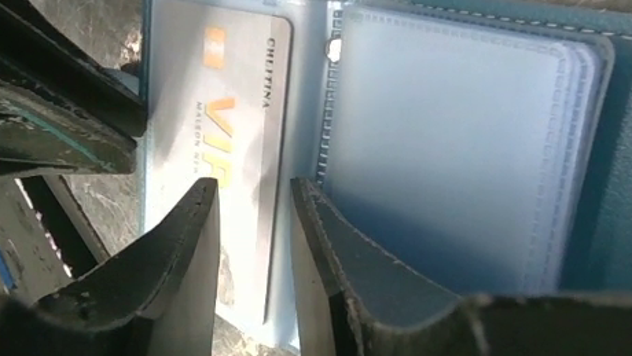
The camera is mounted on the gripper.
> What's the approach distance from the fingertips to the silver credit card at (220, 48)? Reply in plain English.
Along the gripper's pointing direction, the silver credit card at (220, 48) lies ahead of the fingertips by 3.5 centimeters.
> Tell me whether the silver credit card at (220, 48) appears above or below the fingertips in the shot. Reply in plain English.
The silver credit card at (220, 48) appears above the fingertips in the shot.
